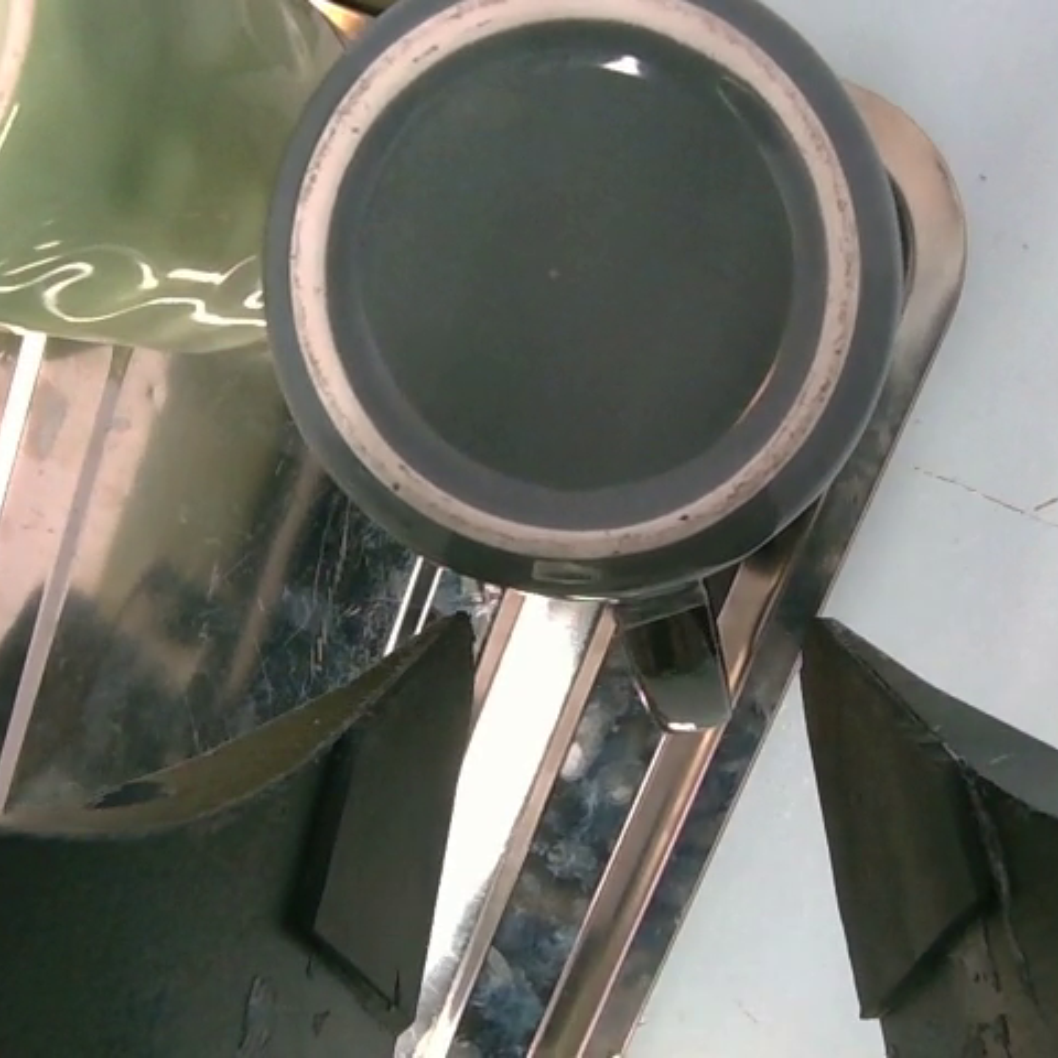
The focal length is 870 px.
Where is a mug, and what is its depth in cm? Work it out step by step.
Pixel: (585, 241)
Edge pixels: (300, 121), (862, 426)
Size in pixels = √((862 - 300)² + (426 - 121)²) = 639 px
Actual size ≈ 7.9 cm
Depth = focal length · actual size / size in pixels = 870 · 7.9 / 639 = 10.8 cm
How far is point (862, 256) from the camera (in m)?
0.103
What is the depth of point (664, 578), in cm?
11.5
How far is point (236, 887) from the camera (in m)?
0.062
